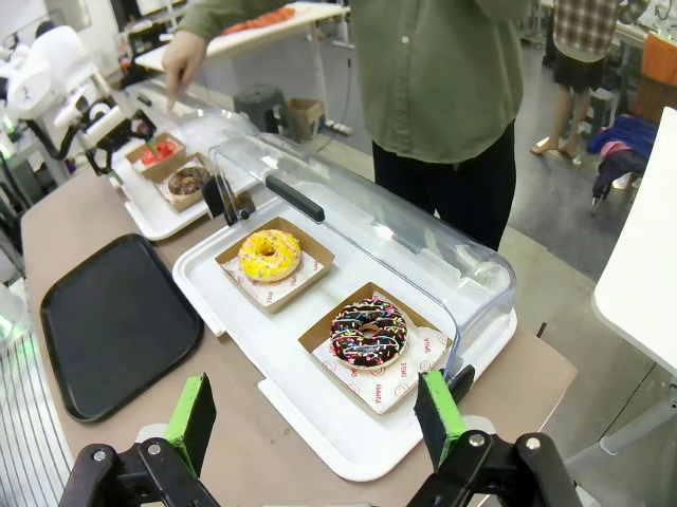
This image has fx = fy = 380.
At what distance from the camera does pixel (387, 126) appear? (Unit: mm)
727
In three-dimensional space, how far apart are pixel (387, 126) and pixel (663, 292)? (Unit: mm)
601
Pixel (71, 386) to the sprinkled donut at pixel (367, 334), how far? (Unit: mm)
469
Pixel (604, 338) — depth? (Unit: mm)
1289
